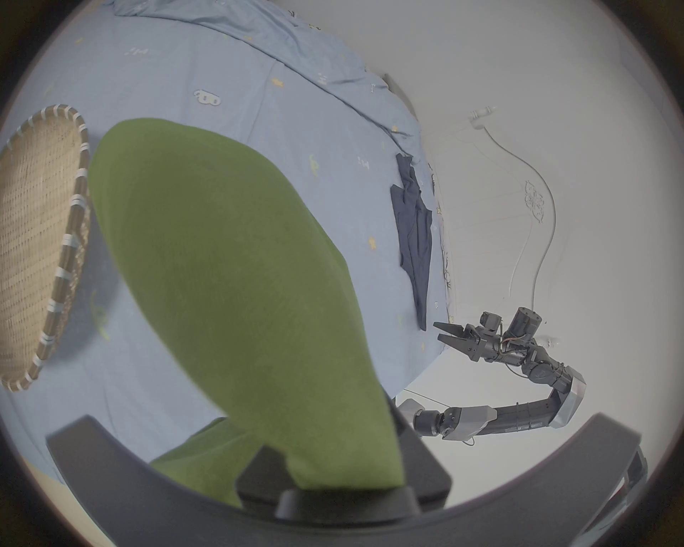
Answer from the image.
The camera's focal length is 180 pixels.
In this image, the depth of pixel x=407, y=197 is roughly 63.8 centimeters.
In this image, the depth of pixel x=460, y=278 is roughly 90.3 centimeters.
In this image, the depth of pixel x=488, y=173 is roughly 78.7 centimeters.
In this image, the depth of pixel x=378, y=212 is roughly 49.9 centimeters.
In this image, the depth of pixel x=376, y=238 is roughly 47.6 centimeters.
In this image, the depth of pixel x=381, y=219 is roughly 50.7 centimeters.
